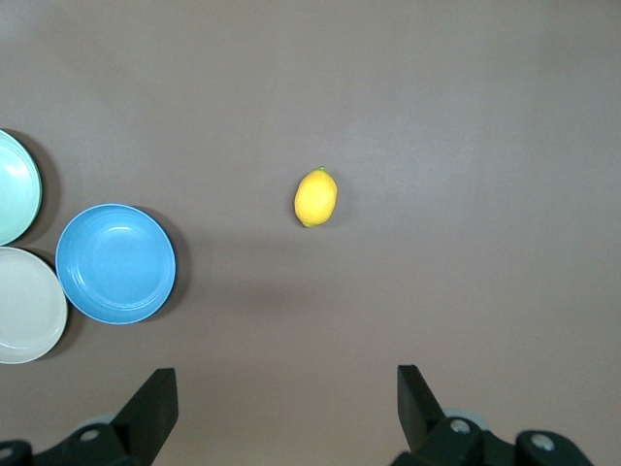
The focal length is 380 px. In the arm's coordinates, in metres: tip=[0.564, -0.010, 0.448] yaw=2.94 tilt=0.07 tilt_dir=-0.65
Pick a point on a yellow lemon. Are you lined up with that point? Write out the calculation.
Yellow lemon: at (315, 196)
Spot straight below the gripper: (320, 246)
Error right in the image ~ -0.003 m
Error up in the image ~ 0.081 m
Image right, in the arm's axes = (cos(yaw), sin(yaw)) = (cos(2.94), sin(2.94)) = (-0.980, 0.200)
Image up, in the arm's axes = (-sin(yaw), cos(yaw)) = (-0.200, -0.980)
Move = error right * image right + error up * image up = -0.003 * (-0.980, 0.200) + 0.081 * (-0.200, -0.980) = (-0.013, -0.080) m
New position = tip + move = (0.564, -0.010) + (-0.013, -0.080) = (0.551, -0.090) m
Length of the move = sqrt((-0.013)**2 + (-0.080)**2) = 0.081 m
Lined up (within 0.02 m)? 0.081 >= 0.02, so no
